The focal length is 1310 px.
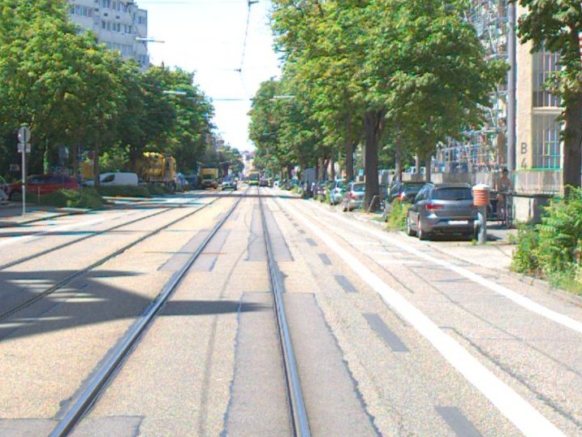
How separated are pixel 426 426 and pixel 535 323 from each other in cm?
638

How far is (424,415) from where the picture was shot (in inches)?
334

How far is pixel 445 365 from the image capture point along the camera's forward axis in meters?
10.9

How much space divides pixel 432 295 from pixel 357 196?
46.8 meters

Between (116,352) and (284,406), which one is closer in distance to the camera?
(284,406)

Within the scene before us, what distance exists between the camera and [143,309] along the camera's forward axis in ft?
49.9

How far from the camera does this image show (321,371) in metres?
10.4

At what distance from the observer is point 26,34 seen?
67.5 m

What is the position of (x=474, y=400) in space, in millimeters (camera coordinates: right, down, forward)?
(1283, 1216, 9230)

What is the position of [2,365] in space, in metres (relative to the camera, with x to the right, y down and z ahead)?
(-2.30, 1.12, 10.53)

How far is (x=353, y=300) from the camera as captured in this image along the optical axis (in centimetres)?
1628

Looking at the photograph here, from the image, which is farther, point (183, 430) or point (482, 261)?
point (482, 261)

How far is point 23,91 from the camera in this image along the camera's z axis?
68.5 m

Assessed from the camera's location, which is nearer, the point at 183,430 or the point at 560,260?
the point at 183,430

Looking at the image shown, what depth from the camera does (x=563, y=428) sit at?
825cm

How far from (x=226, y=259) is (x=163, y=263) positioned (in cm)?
189

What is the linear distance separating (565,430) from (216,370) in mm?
3164

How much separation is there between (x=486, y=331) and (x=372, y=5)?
35359 millimetres

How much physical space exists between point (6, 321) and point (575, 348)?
5834 millimetres

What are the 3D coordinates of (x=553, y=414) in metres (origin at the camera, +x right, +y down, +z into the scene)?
(1.78, 1.26, 8.89)

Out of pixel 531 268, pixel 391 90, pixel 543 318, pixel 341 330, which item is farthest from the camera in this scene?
pixel 391 90

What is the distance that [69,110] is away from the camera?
71631 mm

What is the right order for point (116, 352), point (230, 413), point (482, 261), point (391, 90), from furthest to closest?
1. point (391, 90)
2. point (482, 261)
3. point (116, 352)
4. point (230, 413)
